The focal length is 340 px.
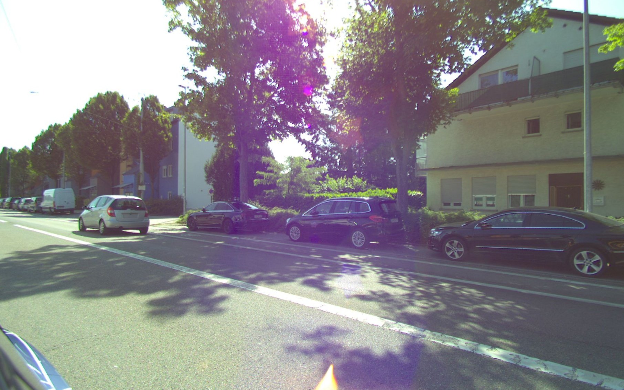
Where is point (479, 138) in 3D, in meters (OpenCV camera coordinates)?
(8.99, -2.93, 18.46)

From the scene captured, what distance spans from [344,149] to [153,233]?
23.0 meters

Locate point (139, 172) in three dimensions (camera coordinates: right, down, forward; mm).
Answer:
(-18082, -2343, 35764)

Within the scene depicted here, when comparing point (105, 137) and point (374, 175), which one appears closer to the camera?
point (374, 175)

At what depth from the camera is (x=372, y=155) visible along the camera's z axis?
1279 inches

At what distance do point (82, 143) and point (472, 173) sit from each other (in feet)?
123

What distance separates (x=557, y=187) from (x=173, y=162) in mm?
31906

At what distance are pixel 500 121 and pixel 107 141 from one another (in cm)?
3885

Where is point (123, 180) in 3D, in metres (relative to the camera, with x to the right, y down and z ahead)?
(-24.13, -1.78, 43.66)

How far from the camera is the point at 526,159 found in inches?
662

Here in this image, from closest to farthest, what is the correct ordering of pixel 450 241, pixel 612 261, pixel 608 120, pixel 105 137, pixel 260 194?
pixel 612 261
pixel 450 241
pixel 608 120
pixel 260 194
pixel 105 137

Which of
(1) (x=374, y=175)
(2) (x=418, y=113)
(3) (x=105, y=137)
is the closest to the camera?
(2) (x=418, y=113)

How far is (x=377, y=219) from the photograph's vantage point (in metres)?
10.5

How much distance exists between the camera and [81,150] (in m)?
36.3

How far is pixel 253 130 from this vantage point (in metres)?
19.2

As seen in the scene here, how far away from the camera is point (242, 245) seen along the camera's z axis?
11581 millimetres

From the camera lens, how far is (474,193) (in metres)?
18.7

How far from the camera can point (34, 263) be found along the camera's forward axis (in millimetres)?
7687

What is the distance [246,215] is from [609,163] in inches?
609

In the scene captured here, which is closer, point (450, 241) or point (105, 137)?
point (450, 241)

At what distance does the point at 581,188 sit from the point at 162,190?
35080 millimetres

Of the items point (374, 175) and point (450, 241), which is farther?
point (374, 175)

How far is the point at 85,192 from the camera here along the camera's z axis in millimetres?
51509
